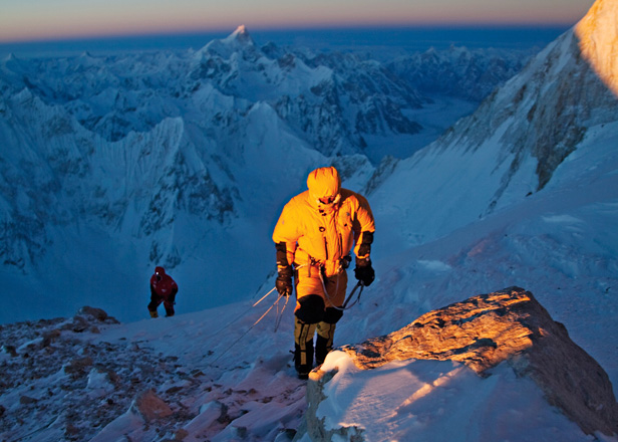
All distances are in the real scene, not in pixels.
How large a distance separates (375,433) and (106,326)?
863 cm

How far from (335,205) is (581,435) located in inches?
116

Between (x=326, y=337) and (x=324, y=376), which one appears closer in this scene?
(x=324, y=376)

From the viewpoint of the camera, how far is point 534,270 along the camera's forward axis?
6.07 meters

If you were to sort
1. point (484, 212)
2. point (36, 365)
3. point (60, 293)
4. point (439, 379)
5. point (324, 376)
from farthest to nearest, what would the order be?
point (60, 293) → point (484, 212) → point (36, 365) → point (324, 376) → point (439, 379)

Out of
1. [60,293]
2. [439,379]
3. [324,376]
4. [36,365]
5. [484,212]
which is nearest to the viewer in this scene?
[439,379]

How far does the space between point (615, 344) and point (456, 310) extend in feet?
6.15

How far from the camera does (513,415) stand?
2.24 meters

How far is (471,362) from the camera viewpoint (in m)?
2.68

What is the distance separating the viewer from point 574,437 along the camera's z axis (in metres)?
2.14

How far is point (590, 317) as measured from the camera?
4762 millimetres

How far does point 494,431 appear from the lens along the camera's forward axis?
2.15 meters

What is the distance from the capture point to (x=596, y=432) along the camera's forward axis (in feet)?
7.46

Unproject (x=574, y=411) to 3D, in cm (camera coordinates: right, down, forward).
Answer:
(141, 101, 234)

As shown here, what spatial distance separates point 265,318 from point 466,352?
5.85m

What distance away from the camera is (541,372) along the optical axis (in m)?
2.46

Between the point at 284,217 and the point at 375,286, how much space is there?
12.4 ft

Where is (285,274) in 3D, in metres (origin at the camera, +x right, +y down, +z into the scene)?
(-0.27, 0.61, 5.00)

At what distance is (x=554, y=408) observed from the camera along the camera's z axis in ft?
7.50

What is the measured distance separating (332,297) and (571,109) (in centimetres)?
1683

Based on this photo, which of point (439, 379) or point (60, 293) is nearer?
point (439, 379)

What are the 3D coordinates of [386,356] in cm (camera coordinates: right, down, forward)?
(55, 96, 313)

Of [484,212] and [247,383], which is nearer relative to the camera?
[247,383]
